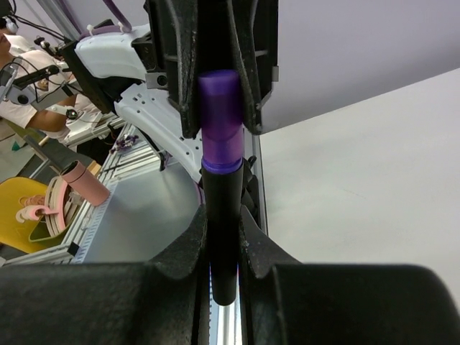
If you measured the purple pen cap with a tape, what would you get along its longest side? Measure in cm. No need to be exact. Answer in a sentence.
In real life, the purple pen cap is about 4cm long.
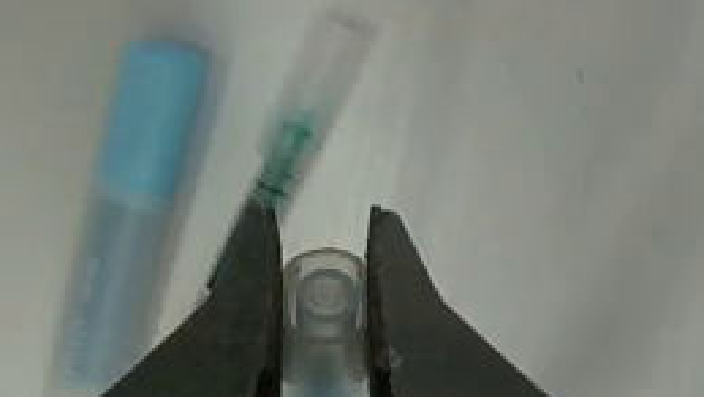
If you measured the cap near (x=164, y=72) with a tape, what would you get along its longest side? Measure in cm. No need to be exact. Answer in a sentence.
In real life, the cap near (x=164, y=72) is about 5cm long.
